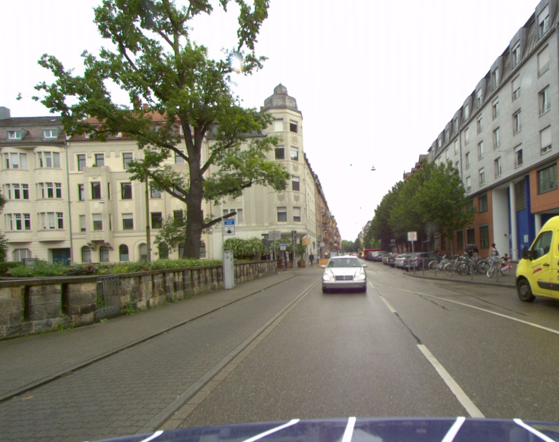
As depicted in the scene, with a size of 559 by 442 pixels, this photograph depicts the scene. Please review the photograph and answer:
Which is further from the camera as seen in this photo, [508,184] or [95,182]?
[95,182]

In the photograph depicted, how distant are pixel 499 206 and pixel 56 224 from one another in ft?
161

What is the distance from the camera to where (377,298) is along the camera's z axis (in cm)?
1082

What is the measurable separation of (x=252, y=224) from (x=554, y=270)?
114ft

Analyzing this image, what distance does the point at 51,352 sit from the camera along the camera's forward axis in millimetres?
6553

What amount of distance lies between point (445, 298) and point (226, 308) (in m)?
7.32

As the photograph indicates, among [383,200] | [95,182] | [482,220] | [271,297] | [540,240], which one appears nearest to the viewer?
[540,240]

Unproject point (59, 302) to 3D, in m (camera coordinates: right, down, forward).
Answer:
(-4.44, 1.77, 7.90)

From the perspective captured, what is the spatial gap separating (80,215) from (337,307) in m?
42.9

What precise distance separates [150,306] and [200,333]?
3.49m

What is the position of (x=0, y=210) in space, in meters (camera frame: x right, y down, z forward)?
(-9.46, -0.22, 14.10)

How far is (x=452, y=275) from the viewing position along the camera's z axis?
15228mm

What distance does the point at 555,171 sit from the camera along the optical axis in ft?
61.2

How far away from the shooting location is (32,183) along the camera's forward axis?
46206mm

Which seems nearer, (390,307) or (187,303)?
(390,307)

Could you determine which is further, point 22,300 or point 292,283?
point 292,283

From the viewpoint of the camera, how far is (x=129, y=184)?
44.1 metres

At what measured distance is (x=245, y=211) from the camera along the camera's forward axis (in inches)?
1589

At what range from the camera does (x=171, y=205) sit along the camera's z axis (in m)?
41.6

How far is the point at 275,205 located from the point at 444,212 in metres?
19.2

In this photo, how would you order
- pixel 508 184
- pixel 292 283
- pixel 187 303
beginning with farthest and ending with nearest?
1. pixel 508 184
2. pixel 292 283
3. pixel 187 303

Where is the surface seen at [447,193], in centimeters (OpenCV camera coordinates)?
(1632, -275, 2869)

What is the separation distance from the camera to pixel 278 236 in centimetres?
2731
